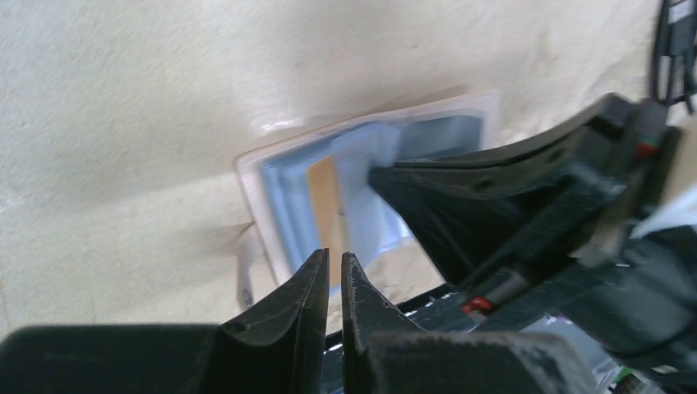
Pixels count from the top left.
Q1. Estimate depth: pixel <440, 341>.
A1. about 32mm

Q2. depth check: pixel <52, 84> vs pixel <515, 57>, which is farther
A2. pixel <515, 57>

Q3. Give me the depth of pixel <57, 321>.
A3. about 175mm

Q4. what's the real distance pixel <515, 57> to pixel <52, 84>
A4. about 249mm

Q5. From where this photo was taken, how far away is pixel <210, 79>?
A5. about 156mm

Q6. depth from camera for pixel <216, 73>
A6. about 156mm

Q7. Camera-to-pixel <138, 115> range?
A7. about 150mm

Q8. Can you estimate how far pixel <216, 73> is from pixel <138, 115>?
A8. about 38mm

